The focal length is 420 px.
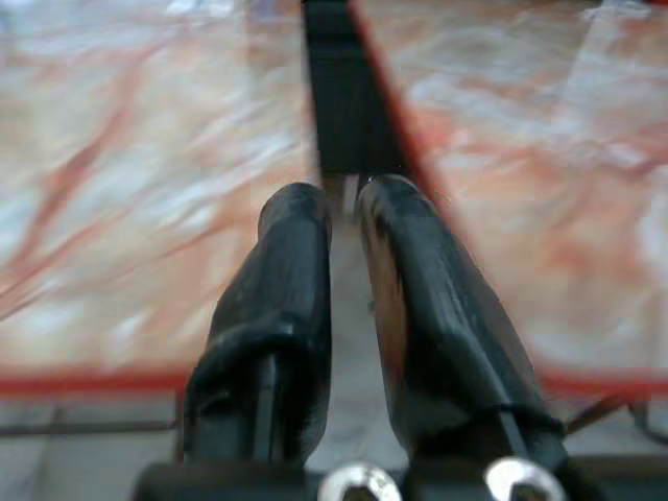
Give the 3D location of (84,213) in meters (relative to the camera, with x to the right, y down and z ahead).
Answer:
(-0.140, -0.018, 0.236)

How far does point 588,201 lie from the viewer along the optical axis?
0.269 metres

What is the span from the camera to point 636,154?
12.86 inches

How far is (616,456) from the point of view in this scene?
0.223 feet

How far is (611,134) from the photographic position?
0.356m

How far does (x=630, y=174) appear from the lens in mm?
300

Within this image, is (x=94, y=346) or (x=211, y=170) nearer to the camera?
(x=94, y=346)

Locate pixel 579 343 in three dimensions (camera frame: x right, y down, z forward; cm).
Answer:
(10.3, 4.1, 17.7)

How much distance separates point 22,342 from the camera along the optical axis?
0.163 metres

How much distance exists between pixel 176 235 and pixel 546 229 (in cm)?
20.6

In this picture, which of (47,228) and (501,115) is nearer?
(47,228)

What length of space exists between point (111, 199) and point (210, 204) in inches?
2.27

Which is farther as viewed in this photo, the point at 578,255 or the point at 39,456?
the point at 39,456

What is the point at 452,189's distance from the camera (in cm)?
27.3

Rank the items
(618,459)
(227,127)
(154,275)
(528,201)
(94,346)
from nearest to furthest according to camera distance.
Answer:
(618,459) → (94,346) → (154,275) → (528,201) → (227,127)

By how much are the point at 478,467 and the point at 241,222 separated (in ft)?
0.637

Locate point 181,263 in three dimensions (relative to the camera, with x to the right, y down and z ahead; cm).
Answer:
(-7.5, 0.8, 20.7)

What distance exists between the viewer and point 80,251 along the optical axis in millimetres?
210

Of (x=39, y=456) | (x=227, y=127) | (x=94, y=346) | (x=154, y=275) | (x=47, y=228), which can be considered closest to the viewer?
(x=94, y=346)

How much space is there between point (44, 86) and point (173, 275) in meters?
0.318

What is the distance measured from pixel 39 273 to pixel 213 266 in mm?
78

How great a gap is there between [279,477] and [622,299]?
0.651 feet

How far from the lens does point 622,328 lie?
183mm
